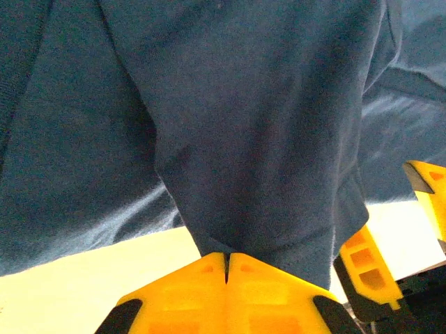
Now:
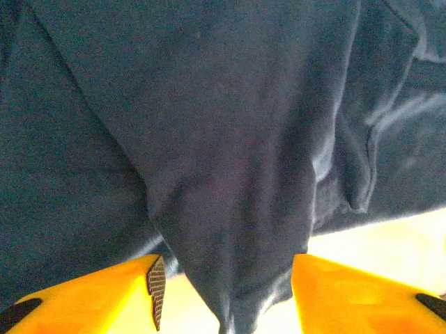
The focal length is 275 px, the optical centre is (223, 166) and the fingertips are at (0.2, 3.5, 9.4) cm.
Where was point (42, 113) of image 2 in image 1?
[79, 54]
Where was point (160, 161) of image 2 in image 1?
[174, 111]
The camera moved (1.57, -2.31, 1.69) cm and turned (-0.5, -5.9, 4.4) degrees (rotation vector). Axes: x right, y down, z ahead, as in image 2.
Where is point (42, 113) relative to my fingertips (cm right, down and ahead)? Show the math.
Same point in image 1: (79, 54)
Lens distortion: small
Without the rotation = (79, 54) rotated by (0.5, 5.9, -4.4) degrees = (105, 66)
Shift in x = 105 - 42 = 63 px
Pixels from centre = 105 - 223 = -118 px
Depth = (focal length · move right - pixels from centre · move ahead) / shift = (275 · 1.57 - (-118) · 1.69) / 63 = (431.75 - (-199.42)) / 63 = 631.17 / 63 = 10.0 cm
Right of the camera = (x - centre x) · depth / focal length = (42 - 223) · 10.0 / 275 = -6.6 cm
Down from the camera = (y - centre y) · depth / focal length = (113 - 166) · 10.0 / 275 = -1.9 cm
Offset = (right, down, depth) - fingertips = (-6.6, -1.9, 10.0) - (0.2, 3.5, 9.4) = (-6.8, -5.4, 0.6) cm
Would the fingertips close on that exact spot? no
